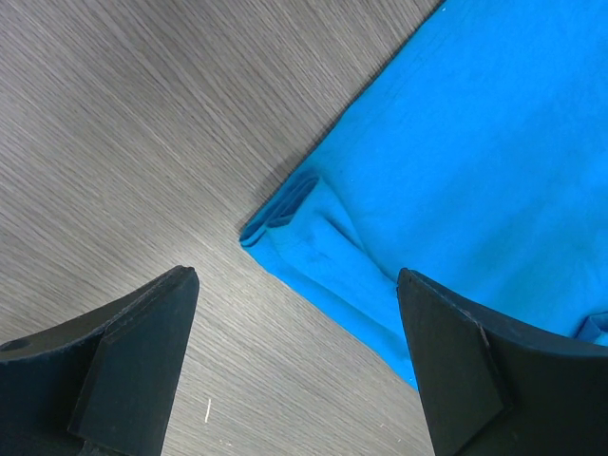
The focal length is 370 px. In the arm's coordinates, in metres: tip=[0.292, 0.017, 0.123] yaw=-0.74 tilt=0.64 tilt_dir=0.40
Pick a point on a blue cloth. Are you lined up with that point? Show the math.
Blue cloth: pixel (461, 173)
Going straight down, the gripper lands at: (248, 210)
Gap right in the picture ≈ 0.164 m
Gap up in the picture ≈ 0.019 m
Picture right, in the arm's axes = (cos(yaw), sin(yaw)) = (cos(-0.74), sin(-0.74)) = (0.738, -0.674)
Picture up, in the arm's axes = (-sin(yaw), cos(yaw)) = (0.674, 0.738)
Move = gap right × picture right + gap up × picture up = 0.164 × (0.738, -0.674) + 0.019 × (0.674, 0.738) = (0.134, -0.097) m
New position = tip + move = (0.292, 0.017) + (0.134, -0.097) = (0.426, -0.080) m
Distance to move = √(0.134² + (-0.097)²) = 0.165 m
Lined up (within 0.02 m)? 0.165 ≥ 0.02, so no
